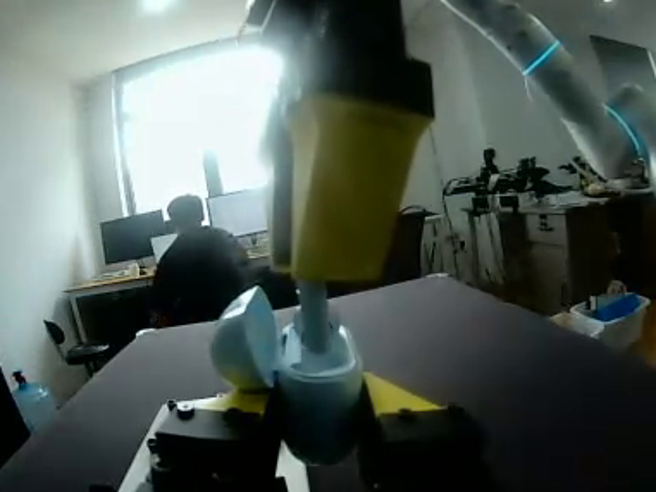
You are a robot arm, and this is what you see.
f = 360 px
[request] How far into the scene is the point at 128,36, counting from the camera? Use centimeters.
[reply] Looks like 206.5 centimeters.
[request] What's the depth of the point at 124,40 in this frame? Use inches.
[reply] Depth: 82.0 inches.
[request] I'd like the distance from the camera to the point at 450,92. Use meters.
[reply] The point at 450,92 sits about 2.890 meters away.
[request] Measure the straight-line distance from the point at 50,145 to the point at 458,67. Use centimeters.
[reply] 333.6 centimeters
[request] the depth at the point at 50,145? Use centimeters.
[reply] Roughly 198.7 centimeters.
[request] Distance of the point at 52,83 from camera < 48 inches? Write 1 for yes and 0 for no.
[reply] 0
